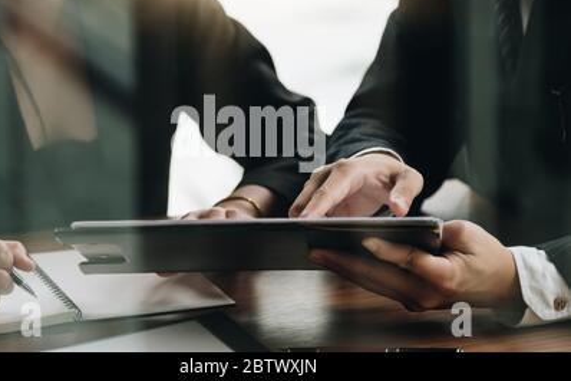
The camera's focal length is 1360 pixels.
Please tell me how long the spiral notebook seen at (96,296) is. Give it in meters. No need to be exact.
I'd put the spiral notebook seen at (96,296) at 0.2 metres.
